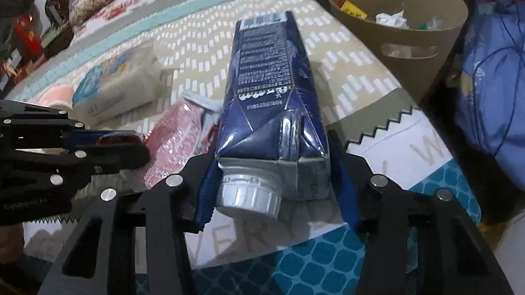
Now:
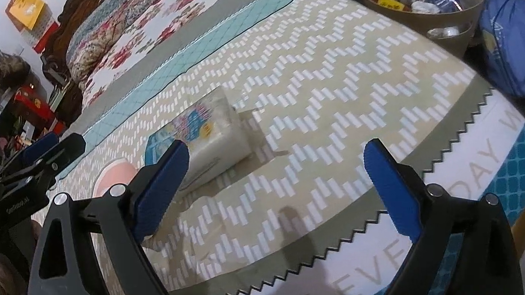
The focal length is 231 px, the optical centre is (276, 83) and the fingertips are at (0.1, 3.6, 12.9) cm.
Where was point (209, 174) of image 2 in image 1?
[116, 108]
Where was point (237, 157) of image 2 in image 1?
[140, 100]
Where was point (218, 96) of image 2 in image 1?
[146, 45]
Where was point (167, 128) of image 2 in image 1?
[104, 64]
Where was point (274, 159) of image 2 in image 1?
[167, 111]
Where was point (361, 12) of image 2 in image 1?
[310, 7]
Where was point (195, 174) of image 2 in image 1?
[104, 103]
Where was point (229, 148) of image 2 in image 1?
[133, 88]
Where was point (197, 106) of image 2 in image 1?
[129, 50]
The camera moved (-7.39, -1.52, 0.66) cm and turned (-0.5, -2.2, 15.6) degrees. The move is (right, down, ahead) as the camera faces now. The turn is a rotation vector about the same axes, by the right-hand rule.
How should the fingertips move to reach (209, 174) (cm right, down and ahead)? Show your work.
Match in image 1: (116, 108)
Lens distortion: too large to triangulate
Estimated depth ≈ 17.1 cm
Right of the camera ≈ -5.4 cm
Down from the camera ≈ 7.4 cm
Offset = (right, down, depth) − fingertips = (-5.4, 7.4, 17.1) − (0.1, 3.6, 12.9) = (-5.5, 3.8, 4.2) cm
Between the fingers? no
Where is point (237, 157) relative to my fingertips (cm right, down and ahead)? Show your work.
Match in image 1: (140, 100)
Lens distortion: too large to triangulate
Estimated depth ≈ 17.5 cm
Right of the camera ≈ -3.0 cm
Down from the camera ≈ 5.9 cm
Offset = (right, down, depth) − fingertips = (-3.0, 5.9, 17.5) − (0.1, 3.6, 12.9) = (-3.1, 2.3, 4.6) cm
Between the fingers? no
